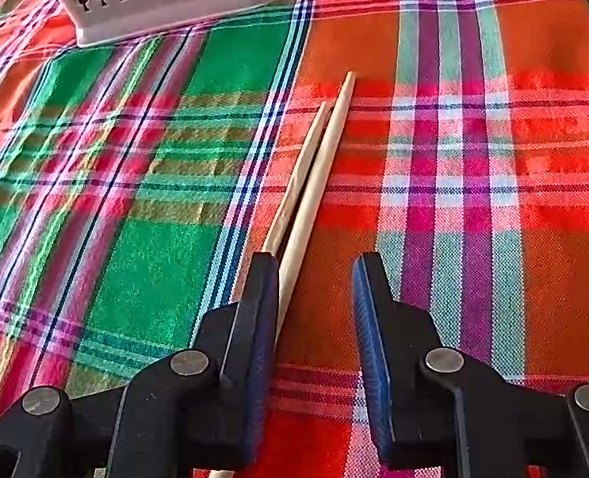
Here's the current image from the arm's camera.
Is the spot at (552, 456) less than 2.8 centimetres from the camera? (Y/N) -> N.
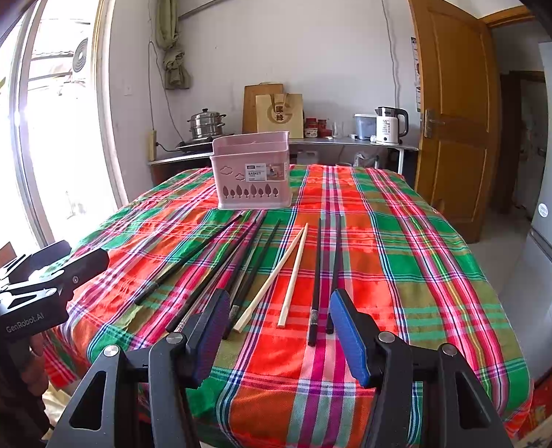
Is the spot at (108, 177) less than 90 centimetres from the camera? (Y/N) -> N.
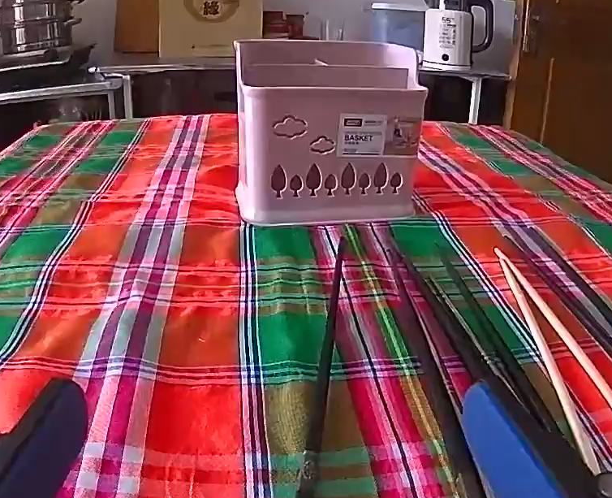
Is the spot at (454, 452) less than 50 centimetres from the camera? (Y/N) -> Y.
